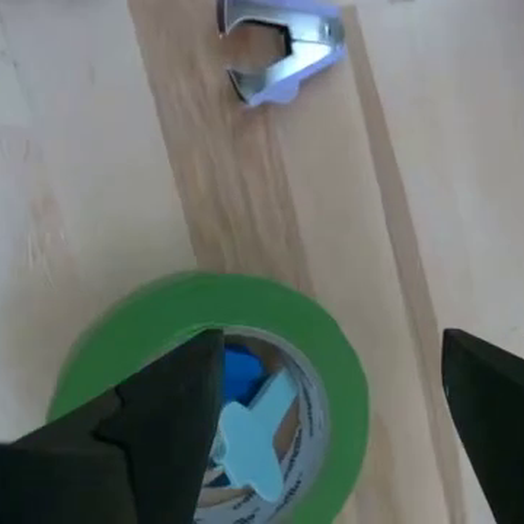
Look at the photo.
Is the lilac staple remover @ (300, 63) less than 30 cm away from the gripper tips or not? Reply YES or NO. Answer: YES.
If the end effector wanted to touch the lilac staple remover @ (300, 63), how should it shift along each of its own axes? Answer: 0.7 cm left, then 6.8 cm up, then 10.7 cm forward.
